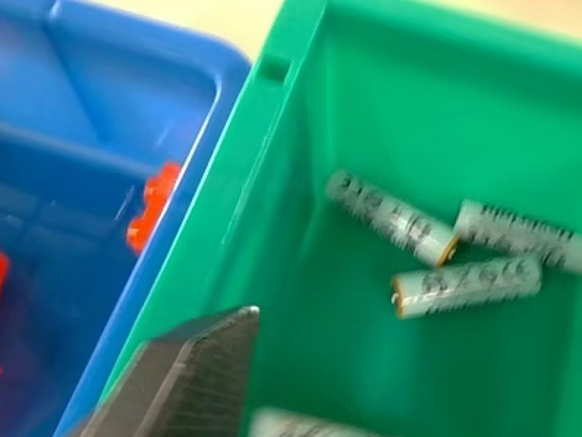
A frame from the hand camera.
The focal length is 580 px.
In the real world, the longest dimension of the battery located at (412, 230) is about five centimetres.
